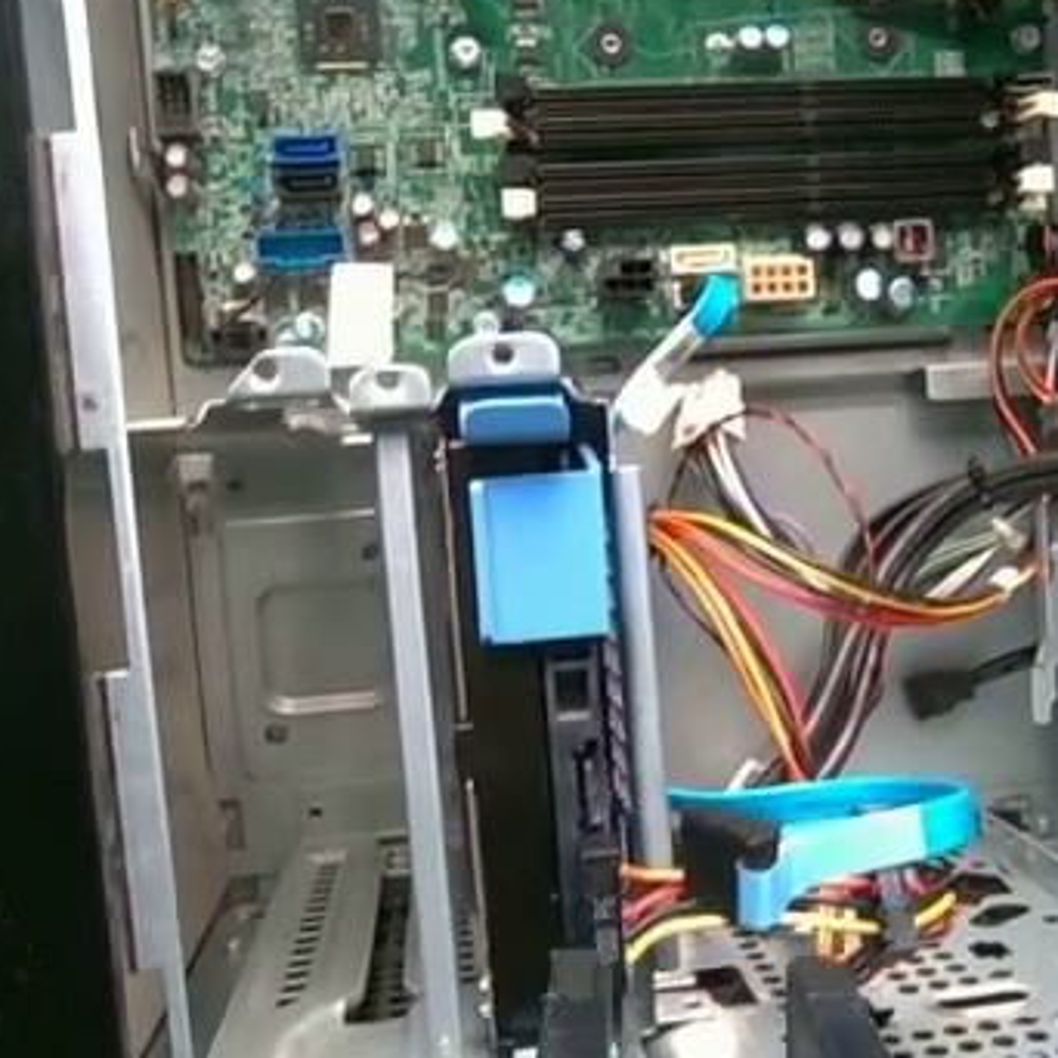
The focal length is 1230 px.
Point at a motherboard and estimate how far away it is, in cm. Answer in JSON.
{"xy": [515, 51], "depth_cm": 32.6}
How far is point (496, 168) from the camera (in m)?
0.328
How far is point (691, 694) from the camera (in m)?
0.357
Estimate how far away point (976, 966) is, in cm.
27.6
